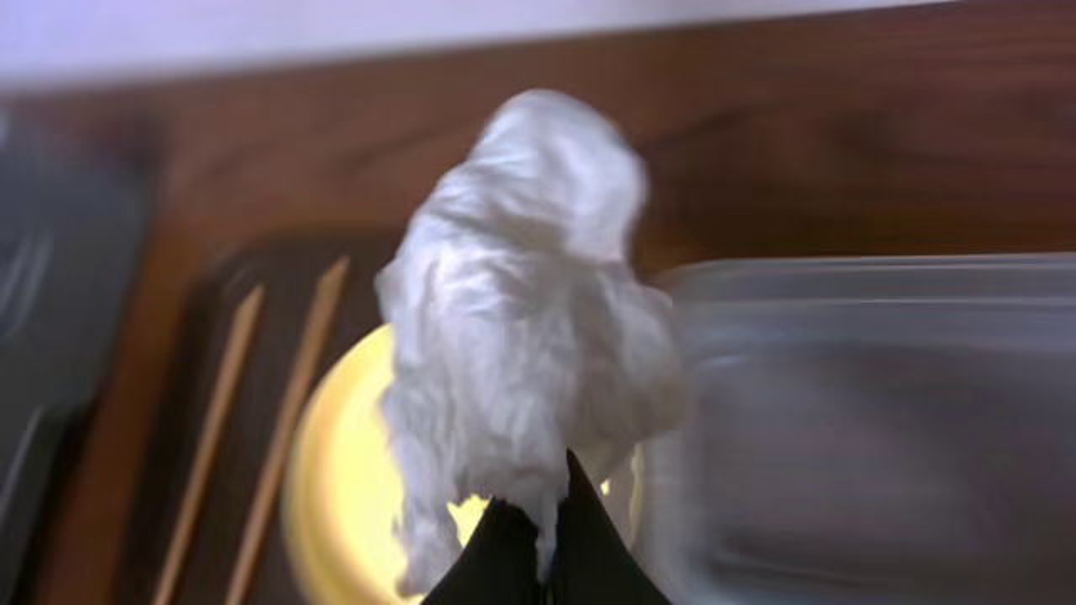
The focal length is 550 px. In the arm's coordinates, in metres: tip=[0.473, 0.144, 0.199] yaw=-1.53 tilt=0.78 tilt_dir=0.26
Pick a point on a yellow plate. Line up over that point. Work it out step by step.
Yellow plate: at (342, 488)
Going straight down, the gripper lands at: (614, 490)
Offset right in the picture ≈ -0.150 m
Offset up in the picture ≈ -0.001 m
Picture right, in the arm's axes = (cos(yaw), sin(yaw)) = (cos(-1.53), sin(-1.53)) = (0.041, -0.999)
Picture up, in the arm's axes = (-sin(yaw), cos(yaw)) = (0.999, 0.041)
Move = offset right * picture right + offset up * picture up = -0.150 * (0.041, -0.999) + (-0.001) * (0.999, 0.041) = (-0.007, 0.150) m
New position = tip + move = (0.473, 0.144) + (-0.007, 0.150) = (0.466, 0.294) m
Distance to move = sqrt((-0.007)^2 + 0.150^2) = 0.150 m
Lined up already (within 0.02 m)? 0.150 >= 0.02, so no
